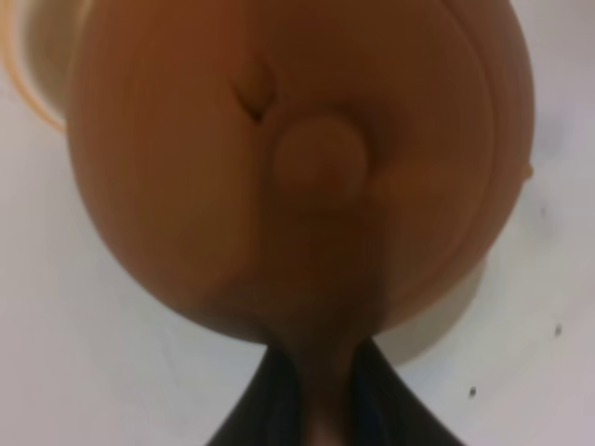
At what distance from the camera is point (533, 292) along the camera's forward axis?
31.3cm

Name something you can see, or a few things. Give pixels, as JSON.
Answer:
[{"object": "brown teapot", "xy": [298, 168]}]

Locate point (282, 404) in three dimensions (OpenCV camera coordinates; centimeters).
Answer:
(-0.3, 2.9, 9.1)

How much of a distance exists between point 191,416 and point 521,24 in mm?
235

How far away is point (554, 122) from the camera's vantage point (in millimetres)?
287

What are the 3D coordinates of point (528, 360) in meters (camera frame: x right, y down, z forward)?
(0.130, 0.078, 0.326)

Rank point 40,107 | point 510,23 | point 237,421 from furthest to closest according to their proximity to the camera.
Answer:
point 510,23 > point 40,107 > point 237,421

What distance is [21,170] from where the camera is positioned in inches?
8.10

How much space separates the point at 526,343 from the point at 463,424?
0.058m

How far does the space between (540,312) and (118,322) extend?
8.88 inches

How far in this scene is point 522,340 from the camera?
32.0 centimetres

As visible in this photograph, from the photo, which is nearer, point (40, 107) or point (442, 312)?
point (40, 107)

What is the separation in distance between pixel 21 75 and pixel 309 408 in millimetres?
152

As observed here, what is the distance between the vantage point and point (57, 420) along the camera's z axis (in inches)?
9.33

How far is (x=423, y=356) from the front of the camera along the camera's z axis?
0.973ft

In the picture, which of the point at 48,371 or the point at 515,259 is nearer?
the point at 48,371

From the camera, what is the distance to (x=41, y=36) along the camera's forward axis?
0.189 m

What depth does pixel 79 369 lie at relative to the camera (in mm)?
234
